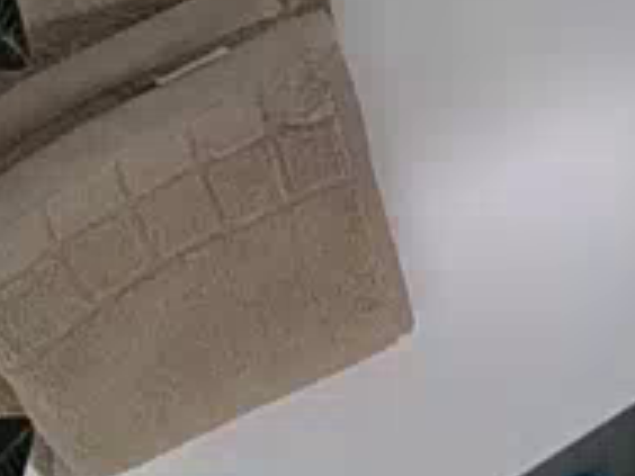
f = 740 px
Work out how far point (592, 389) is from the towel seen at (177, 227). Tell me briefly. 32.7cm or so.
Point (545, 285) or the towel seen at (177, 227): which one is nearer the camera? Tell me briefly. Going with the towel seen at (177, 227).
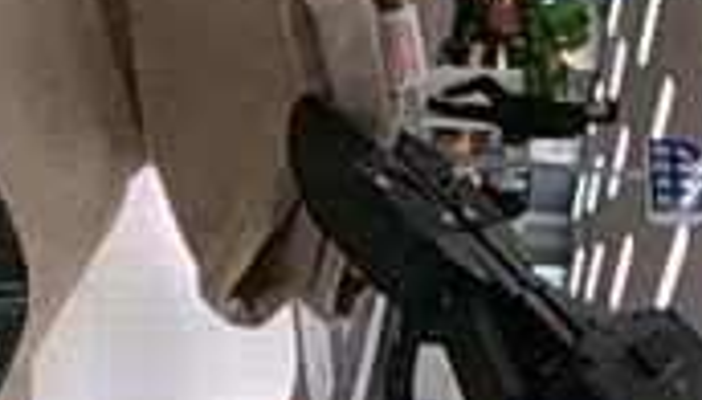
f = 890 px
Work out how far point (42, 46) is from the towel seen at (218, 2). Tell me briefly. 7.0cm or so.
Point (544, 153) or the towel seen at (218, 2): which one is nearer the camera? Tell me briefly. Going with the towel seen at (218, 2).
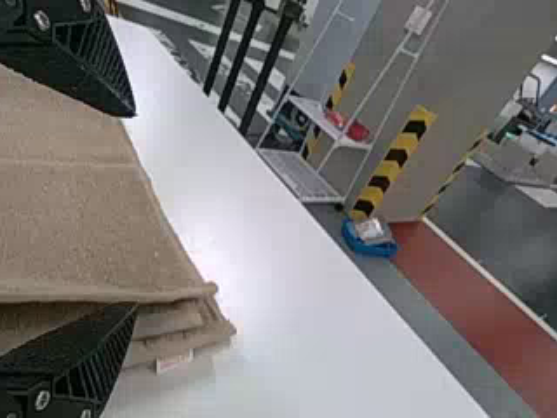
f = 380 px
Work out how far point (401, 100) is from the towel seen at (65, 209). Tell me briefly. 213.3cm or so.
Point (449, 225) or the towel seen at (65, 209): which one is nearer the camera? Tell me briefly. Going with the towel seen at (65, 209).
